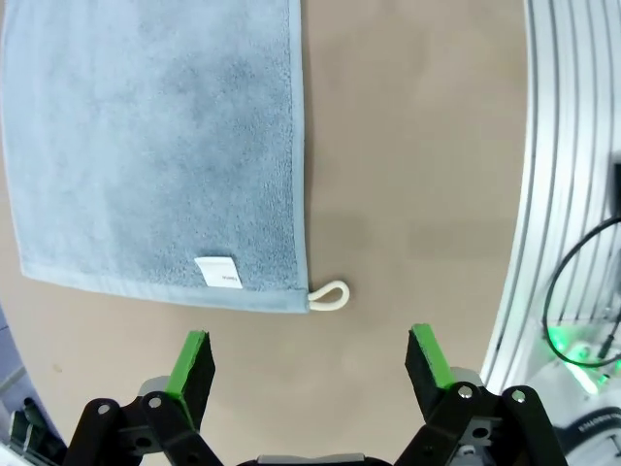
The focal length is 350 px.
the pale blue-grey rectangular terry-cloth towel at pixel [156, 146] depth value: 25 centimeters
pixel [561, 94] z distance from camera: 30 centimeters
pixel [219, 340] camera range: 30 centimeters
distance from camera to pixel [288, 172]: 24 centimeters
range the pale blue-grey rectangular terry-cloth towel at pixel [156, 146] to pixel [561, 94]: 42 centimeters
